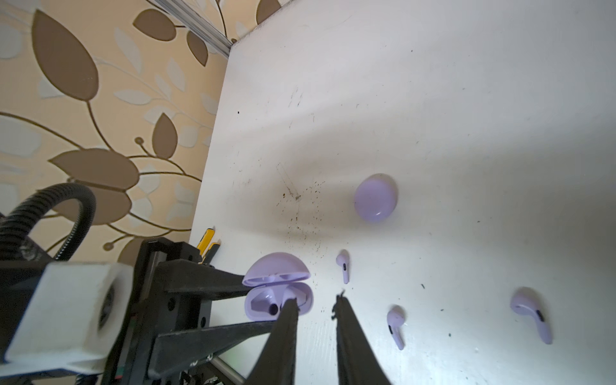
I need to line up with the tiny pale-lavender plastic earbud at pixel (x=525, y=305). How far sideways in cm? -> 16.5 centimetres to the right
is it lined up with the round lavender charging case at pixel (x=274, y=274) within 2 centimetres or not
(Y/N) -> N
How far is the round lavender charging case at pixel (x=274, y=274) beyond where the jaws currently end, along the gripper axis in cm? -> Around 4.5 centimetres
How far is the tiny pale-lavender plastic earbud at pixel (x=525, y=305) beyond where the jaws currently end, along the gripper axis in cm? -> Around 4.8 centimetres
